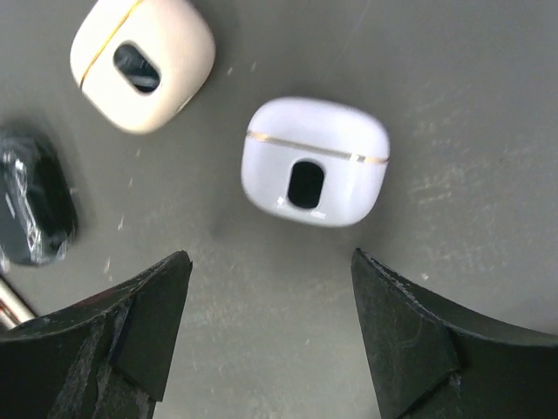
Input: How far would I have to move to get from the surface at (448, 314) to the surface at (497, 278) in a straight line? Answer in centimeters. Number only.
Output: 8.3
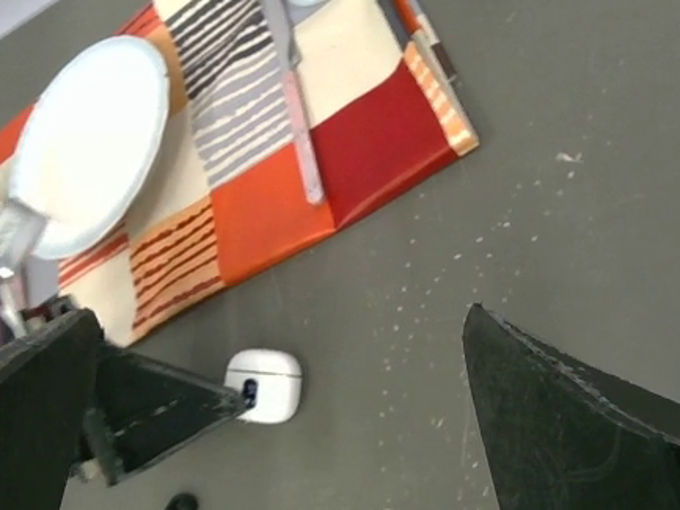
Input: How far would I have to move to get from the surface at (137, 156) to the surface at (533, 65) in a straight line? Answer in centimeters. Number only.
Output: 31.9
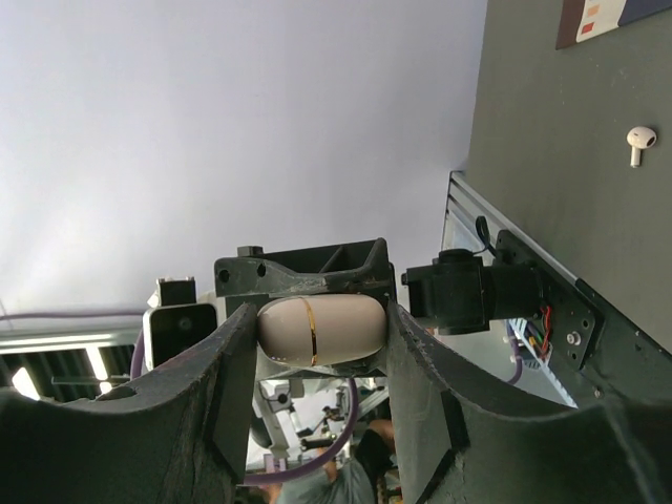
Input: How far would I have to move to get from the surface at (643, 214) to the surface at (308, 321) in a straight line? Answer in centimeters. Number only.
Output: 32.3
